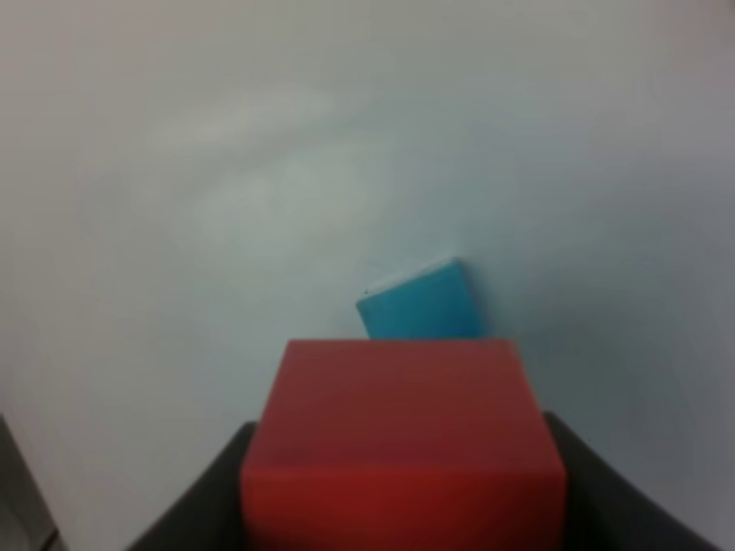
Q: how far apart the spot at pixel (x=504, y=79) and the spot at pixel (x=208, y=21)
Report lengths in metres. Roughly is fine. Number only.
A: 0.12
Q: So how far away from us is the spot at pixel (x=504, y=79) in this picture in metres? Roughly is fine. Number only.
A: 0.27
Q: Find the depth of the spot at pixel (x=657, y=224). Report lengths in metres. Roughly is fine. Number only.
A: 0.27
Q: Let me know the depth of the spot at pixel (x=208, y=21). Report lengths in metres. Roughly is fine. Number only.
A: 0.28
